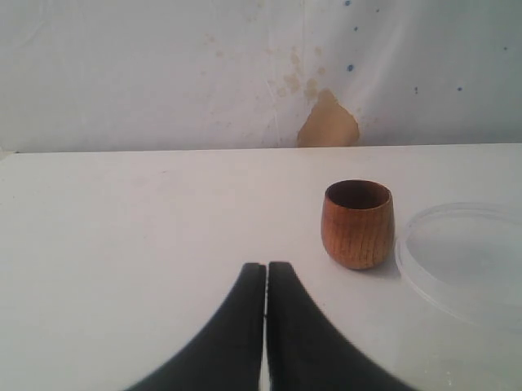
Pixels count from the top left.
What's the distance from my viewpoint to the small wooden cup near (357,224)? (Unit: cm)
Answer:
Around 38.1 cm
Can you estimate how wide the small wooden cup near (357,224) actually is? (Unit: cm)
Answer:
Around 7.0 cm
Work out how far the lid near (459,250) is from the camera's viewpoint. (Unit: cm)
Answer:
Around 42.7 cm
